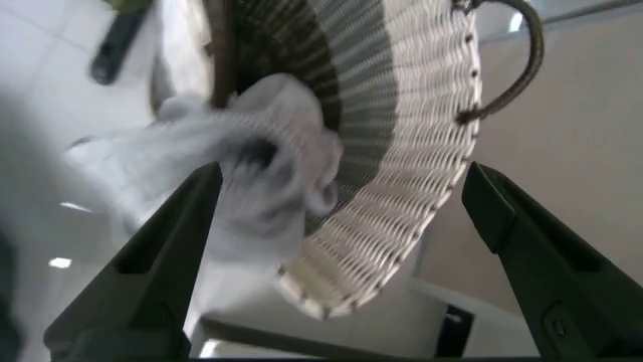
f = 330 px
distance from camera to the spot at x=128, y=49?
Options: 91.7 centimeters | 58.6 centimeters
58.6 centimeters

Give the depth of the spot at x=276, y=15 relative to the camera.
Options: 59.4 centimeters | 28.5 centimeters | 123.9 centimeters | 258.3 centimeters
59.4 centimeters

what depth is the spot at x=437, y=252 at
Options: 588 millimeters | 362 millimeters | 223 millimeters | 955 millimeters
955 millimeters

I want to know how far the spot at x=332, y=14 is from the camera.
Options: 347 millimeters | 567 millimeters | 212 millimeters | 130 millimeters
567 millimeters

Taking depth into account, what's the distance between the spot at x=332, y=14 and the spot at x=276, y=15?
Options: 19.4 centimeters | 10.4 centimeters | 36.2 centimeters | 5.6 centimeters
10.4 centimeters

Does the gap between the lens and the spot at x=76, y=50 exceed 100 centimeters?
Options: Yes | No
No

